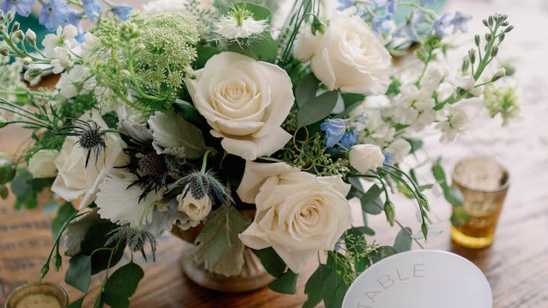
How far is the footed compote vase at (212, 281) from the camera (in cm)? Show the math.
Opposite edges: (171, 232), (269, 283)
True size ≈ 14.4 cm
Apparent size = sqrt((269 - 171)^2 + (283 - 232)^2) = 110 px
Focal length ≈ 810 px
Depth = focal length * true size / apparent size = 810 * 14.4 / 110 = 106.0 cm
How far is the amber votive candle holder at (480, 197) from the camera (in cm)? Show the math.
Opposite edges: (481, 156), (478, 250)
True size ≈ 12.9 cm
Apparent size = sqrt((481 - 478)^2 + (250 - 156)^2) = 94 px
Depth = focal length * true size / apparent size = 810 * 12.9 / 94 = 111.2 cm
